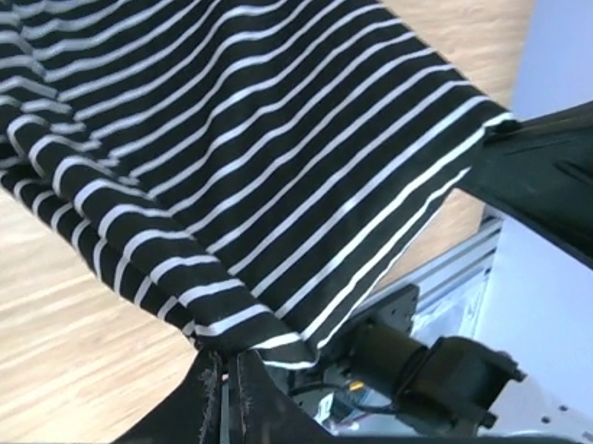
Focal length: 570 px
* **measured depth of the point at [514, 344]:** 81 centimeters.
* **the point at [512, 417] camera depth:** 46 centimeters.
* **the point at [423, 279] vs the point at [372, 237] depth delta:** 47 centimeters.
* **sensor-to-point at [35, 49] distance:** 19 centimeters.
* **spatial distance the point at [372, 237] to the point at [185, 38]:** 9 centimeters.
* **the point at [535, 122] depth estimate:** 20 centimeters.
* **measured distance the point at [514, 344] to the point at [35, 49]:** 76 centimeters.
* **the point at [185, 38] observed depth:** 20 centimeters.
